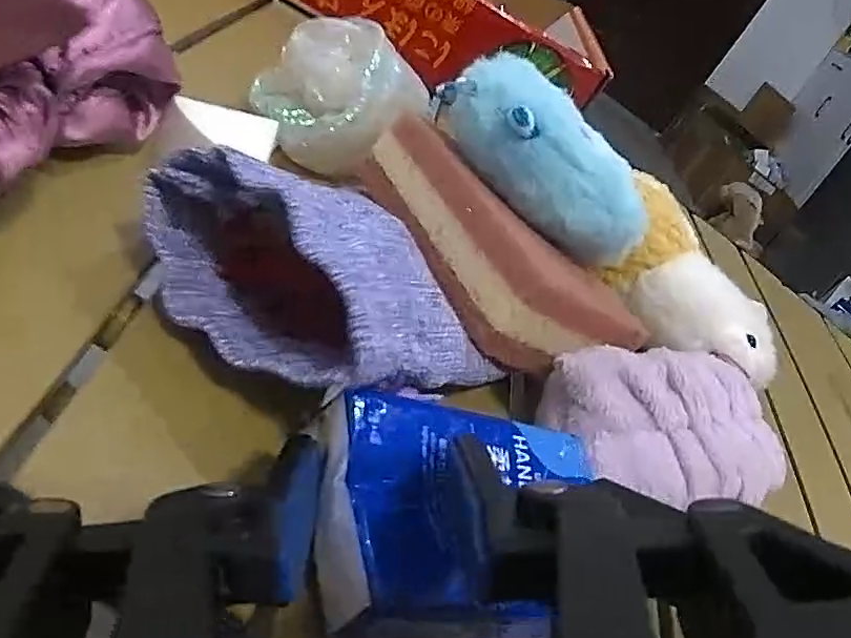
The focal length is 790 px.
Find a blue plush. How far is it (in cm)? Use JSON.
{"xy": [513, 125], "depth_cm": 24.6}
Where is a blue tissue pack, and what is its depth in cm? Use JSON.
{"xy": [396, 548], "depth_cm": 13.9}
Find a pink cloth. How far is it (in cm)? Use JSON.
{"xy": [670, 424], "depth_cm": 22.5}
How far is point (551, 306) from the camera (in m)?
0.230
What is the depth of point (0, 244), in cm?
18.2
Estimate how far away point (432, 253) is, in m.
0.244
